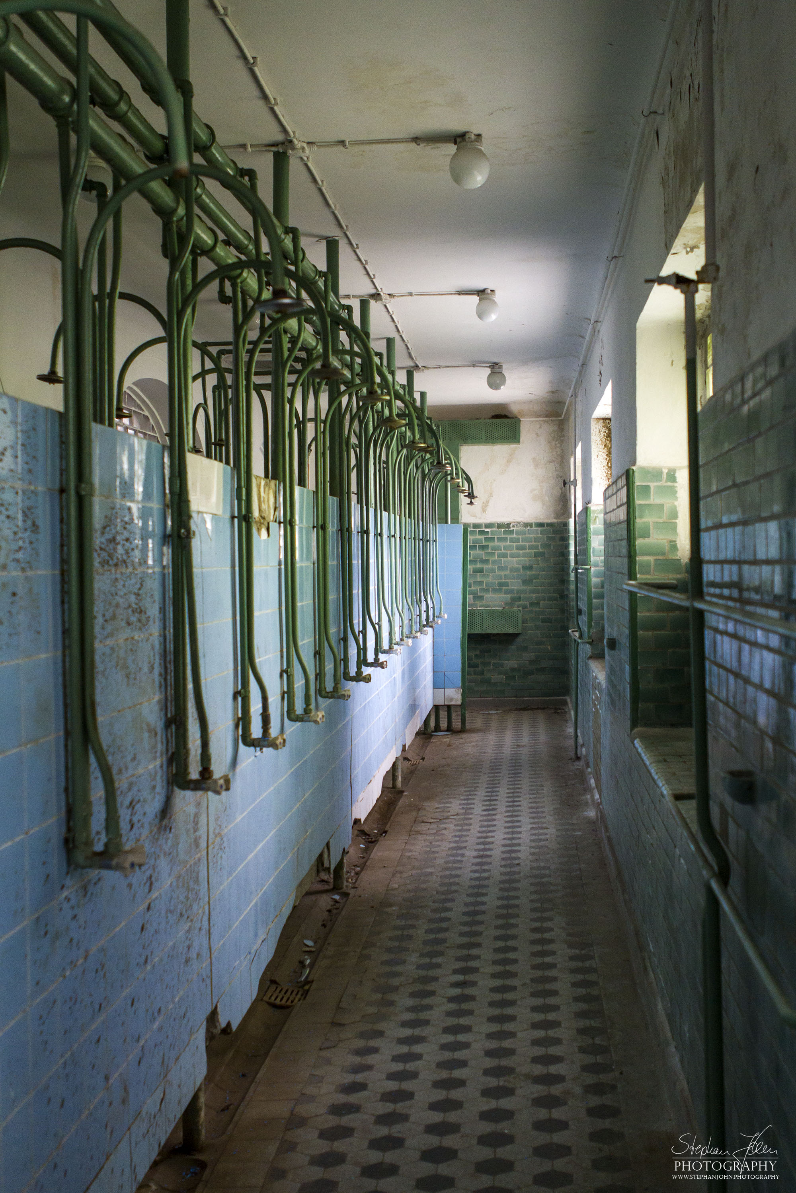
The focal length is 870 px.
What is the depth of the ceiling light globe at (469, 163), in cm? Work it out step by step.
Endpoints: (469, 131), (469, 188)
Real size ≈ 22.8 cm
Apparent size = 188 − 131 = 57 px
Distance from the camera = focal length × real size ÷ apparent size = 870 × 22.8 ÷ 57 = 348.0 cm
